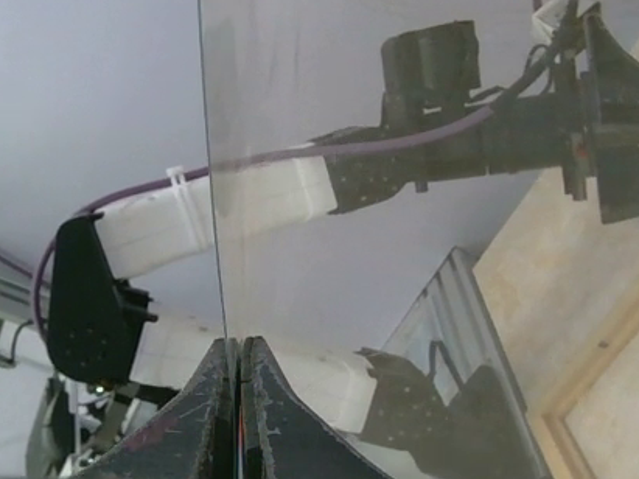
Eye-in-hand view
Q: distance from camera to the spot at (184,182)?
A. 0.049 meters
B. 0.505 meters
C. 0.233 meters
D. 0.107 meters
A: B.
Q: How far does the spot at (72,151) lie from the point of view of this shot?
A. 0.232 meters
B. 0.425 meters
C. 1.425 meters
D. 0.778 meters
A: D.
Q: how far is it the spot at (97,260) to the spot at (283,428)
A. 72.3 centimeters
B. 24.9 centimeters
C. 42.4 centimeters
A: C.
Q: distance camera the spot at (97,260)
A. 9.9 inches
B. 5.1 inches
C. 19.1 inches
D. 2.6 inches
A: C.
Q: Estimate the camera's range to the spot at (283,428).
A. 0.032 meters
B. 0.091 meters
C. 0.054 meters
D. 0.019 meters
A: B.
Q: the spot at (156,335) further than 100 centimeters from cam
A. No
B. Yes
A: A.
